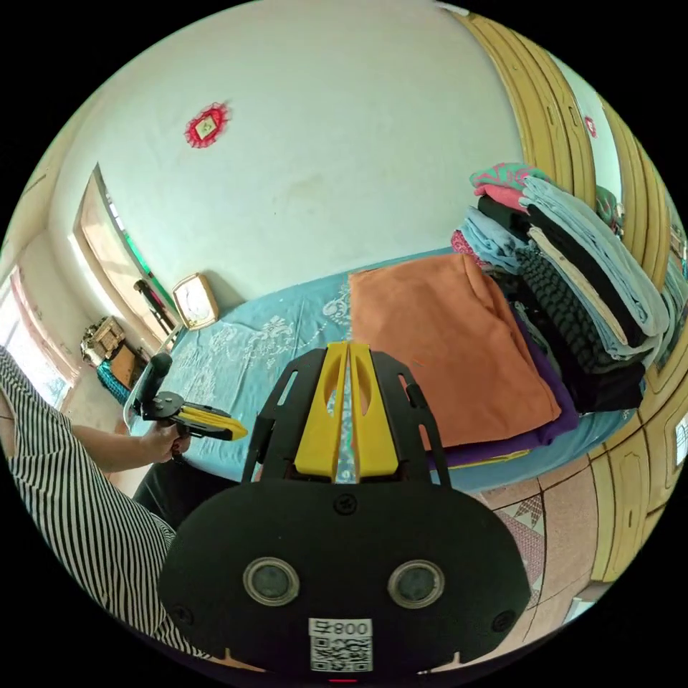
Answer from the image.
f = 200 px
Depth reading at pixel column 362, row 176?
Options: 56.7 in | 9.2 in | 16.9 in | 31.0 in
31.0 in
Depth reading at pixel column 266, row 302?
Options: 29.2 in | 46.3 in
46.3 in
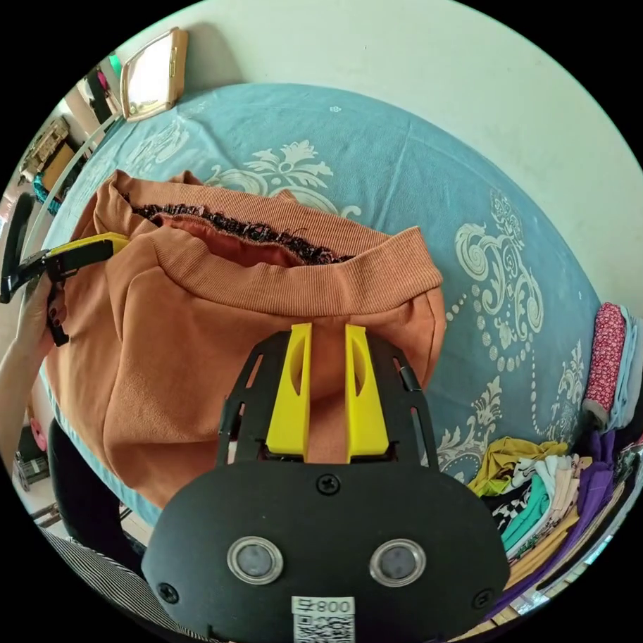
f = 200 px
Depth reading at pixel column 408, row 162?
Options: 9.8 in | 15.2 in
9.8 in
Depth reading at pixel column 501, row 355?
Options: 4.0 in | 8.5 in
8.5 in
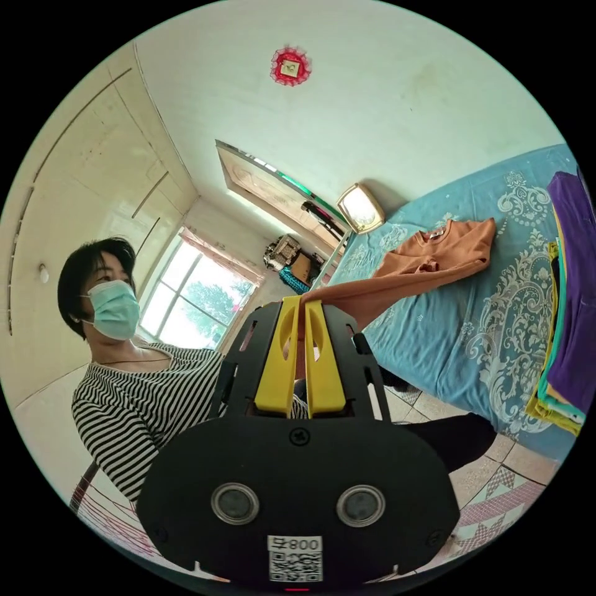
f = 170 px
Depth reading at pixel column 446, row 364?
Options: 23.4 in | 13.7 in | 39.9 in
13.7 in
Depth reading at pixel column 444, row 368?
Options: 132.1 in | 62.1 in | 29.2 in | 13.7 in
13.7 in
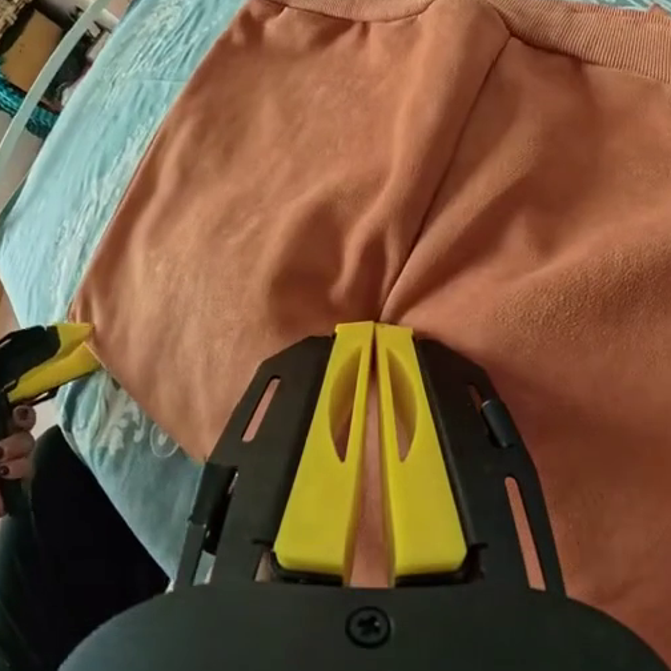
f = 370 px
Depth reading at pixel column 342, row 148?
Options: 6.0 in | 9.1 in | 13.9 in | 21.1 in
9.1 in
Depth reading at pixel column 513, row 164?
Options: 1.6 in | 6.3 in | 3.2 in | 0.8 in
6.3 in
